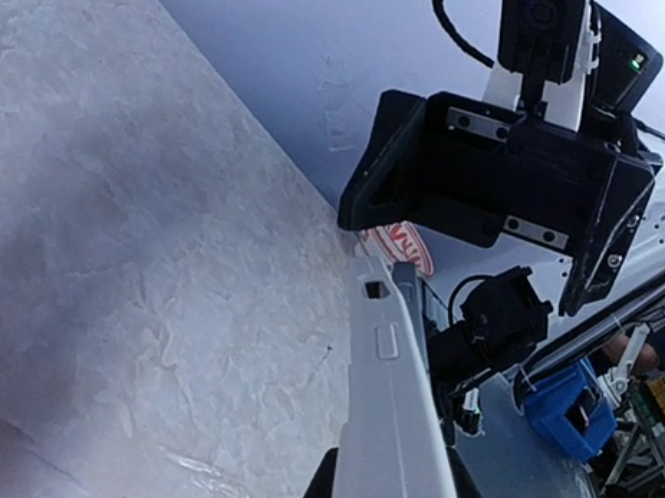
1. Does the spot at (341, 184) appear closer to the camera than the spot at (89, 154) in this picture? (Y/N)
N
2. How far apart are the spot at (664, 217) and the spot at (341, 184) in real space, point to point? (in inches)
16.8 inches
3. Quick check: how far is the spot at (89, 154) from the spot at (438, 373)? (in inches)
15.8 inches
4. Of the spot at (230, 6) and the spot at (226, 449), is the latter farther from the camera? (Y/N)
N
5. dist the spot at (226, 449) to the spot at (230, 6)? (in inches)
22.4 inches
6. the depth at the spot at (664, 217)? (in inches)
18.0 inches
